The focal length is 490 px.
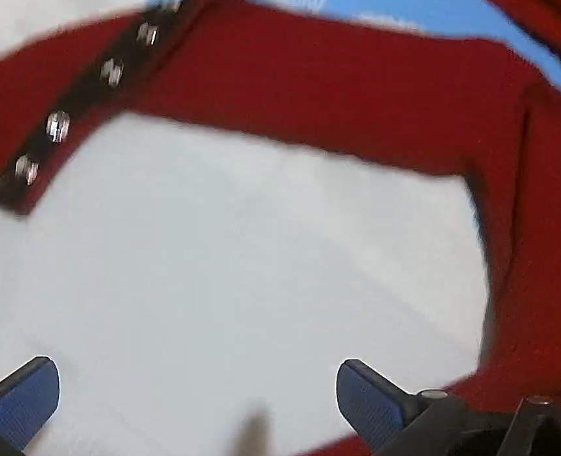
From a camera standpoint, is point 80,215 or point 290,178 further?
point 290,178

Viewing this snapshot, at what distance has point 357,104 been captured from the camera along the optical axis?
33.9cm

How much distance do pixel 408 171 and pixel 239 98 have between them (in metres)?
0.130

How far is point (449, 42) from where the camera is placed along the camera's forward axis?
0.442m

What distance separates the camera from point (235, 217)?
25.6 cm

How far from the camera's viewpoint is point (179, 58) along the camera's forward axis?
293 mm

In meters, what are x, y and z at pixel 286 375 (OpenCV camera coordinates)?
(0.004, 0.068, 0.220)

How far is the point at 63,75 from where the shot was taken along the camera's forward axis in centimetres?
23.6

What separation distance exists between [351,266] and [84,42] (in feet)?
0.648

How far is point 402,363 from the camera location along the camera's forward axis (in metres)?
0.250

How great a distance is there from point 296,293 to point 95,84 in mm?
155

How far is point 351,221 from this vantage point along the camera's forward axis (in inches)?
11.38

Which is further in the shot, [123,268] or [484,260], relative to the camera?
[484,260]

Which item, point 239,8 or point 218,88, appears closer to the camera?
point 218,88

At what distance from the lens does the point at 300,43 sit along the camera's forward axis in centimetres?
35.3

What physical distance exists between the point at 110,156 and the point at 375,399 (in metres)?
0.188

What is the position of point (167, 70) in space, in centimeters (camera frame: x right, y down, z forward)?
(-6.7, -9.8, 28.5)

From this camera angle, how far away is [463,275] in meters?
0.308

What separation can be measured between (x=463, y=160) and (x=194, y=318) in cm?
24.9

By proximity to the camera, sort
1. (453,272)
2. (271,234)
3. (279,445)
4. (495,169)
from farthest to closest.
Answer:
(495,169) > (453,272) > (271,234) > (279,445)

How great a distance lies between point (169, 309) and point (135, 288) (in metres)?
0.018

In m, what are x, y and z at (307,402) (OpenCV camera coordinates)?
(0.014, 0.080, 0.216)

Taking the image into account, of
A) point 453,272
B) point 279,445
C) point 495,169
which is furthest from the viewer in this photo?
point 495,169
